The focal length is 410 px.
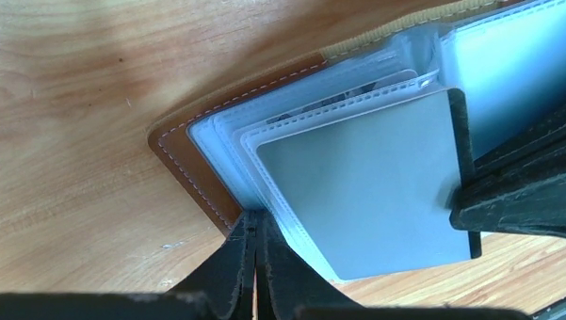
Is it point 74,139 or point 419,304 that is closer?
point 74,139

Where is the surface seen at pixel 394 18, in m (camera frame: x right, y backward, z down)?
(0.036, -0.134, -0.046)

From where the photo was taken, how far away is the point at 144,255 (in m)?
0.143

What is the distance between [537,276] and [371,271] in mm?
191

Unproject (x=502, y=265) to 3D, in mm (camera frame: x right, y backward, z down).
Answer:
(133, -252, 64)

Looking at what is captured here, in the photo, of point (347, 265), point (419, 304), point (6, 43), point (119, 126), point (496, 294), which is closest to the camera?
point (6, 43)

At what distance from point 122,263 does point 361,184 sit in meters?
0.087

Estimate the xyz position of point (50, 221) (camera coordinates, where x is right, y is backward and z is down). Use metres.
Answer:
(-0.073, -0.122, 0.019)

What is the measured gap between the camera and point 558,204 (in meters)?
0.111

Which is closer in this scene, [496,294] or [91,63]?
[91,63]

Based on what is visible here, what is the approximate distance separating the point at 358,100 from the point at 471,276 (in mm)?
183

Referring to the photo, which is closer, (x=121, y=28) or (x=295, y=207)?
(x=121, y=28)

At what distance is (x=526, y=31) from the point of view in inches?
3.97

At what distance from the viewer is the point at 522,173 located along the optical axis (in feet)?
0.358

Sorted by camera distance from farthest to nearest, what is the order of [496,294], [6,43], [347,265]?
[496,294] > [347,265] > [6,43]

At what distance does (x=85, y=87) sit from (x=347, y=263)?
10.5 centimetres

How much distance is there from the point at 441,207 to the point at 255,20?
0.079 meters

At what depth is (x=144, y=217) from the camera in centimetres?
13.5

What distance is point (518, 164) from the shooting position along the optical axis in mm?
111

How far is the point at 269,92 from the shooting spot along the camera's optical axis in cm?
11.4

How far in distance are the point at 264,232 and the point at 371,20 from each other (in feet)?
0.245

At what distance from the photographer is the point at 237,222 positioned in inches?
4.95

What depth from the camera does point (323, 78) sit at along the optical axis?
109 millimetres
